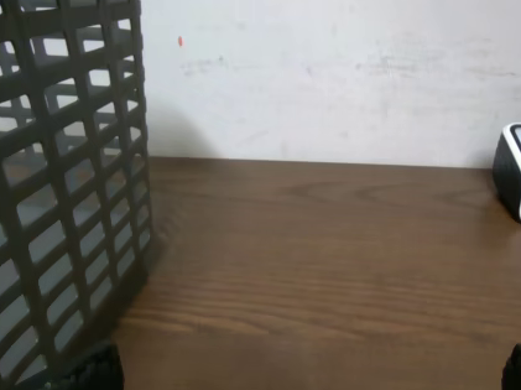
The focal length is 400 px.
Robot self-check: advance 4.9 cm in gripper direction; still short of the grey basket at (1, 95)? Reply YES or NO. YES
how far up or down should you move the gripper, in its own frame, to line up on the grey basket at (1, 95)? Up: 4.6 cm
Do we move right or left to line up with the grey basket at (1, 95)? Left
